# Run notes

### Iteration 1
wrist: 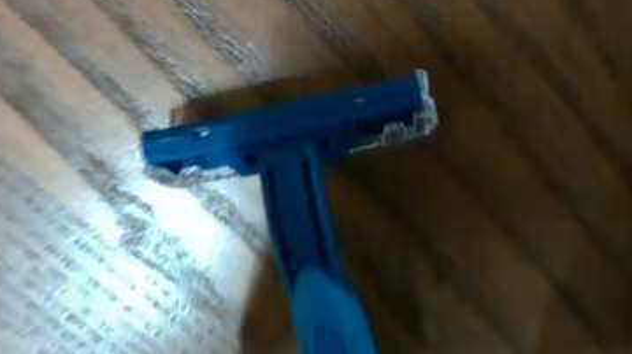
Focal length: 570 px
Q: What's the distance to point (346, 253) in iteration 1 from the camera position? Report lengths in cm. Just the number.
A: 9.7
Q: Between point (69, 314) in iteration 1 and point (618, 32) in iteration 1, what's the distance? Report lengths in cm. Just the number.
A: 10.4

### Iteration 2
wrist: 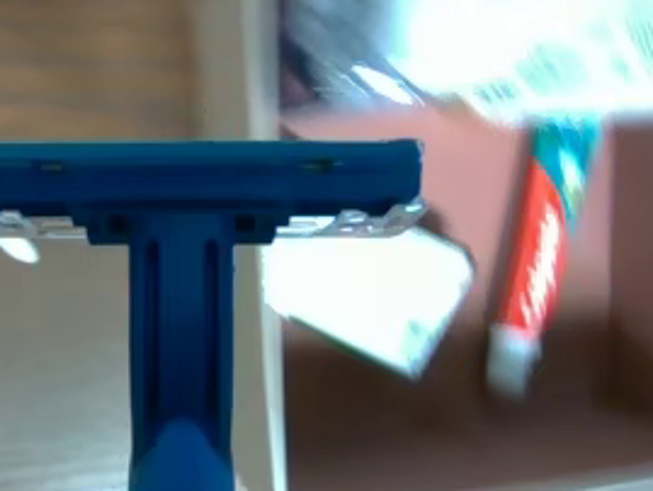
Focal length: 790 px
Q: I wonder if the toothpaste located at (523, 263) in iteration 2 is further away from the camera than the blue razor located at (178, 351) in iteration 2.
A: Yes.
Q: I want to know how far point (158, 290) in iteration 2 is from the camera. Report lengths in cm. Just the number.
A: 7.8
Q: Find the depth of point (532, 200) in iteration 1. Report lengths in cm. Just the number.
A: 9.2
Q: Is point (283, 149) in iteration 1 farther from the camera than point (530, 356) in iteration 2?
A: No.
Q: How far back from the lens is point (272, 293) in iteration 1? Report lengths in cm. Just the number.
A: 10.1
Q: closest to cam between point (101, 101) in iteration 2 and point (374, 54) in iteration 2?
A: point (374, 54) in iteration 2
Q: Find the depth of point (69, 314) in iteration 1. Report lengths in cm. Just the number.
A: 10.6
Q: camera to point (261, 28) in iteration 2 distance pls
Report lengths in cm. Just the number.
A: 24.0
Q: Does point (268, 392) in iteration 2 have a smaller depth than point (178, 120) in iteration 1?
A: No.
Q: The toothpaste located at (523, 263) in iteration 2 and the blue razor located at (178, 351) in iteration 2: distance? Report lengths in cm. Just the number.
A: 29.9
